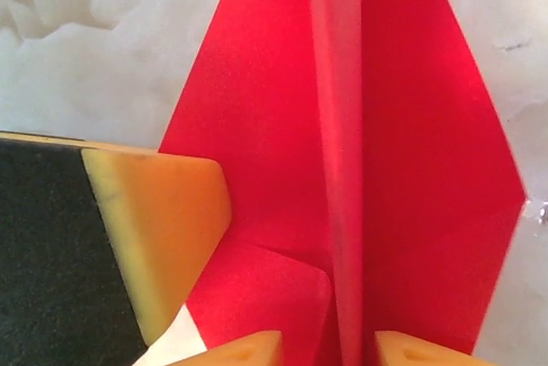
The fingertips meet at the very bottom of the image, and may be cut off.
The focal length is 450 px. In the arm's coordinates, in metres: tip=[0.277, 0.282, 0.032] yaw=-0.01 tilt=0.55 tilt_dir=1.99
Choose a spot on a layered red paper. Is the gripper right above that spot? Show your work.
Layered red paper: pixel (337, 99)
Spot straight below the gripper: (340, 336)
Offset right in the image ≈ -0.001 m
Offset up in the image ≈ 0.056 m
Image right, in the arm's axes = (cos(yaw), sin(yaw)) = (cos(-0.01), sin(-0.01)) = (1.000, -0.010)
Image up, in the arm's axes = (-sin(yaw), cos(yaw)) = (0.010, 1.000)
Move = offset right × image right + offset up × image up = -0.001 × (1.000, -0.010) + 0.056 × (0.010, 1.000) = (0.000, 0.056) m
Target = tip + move = (0.277, 0.282) + (0.000, 0.056) = (0.277, 0.338) m
Length of the move = √(0.000² + 0.056²) = 0.056 m
Lined up (within 0.02 m)? 0.056 ≥ 0.02, so no
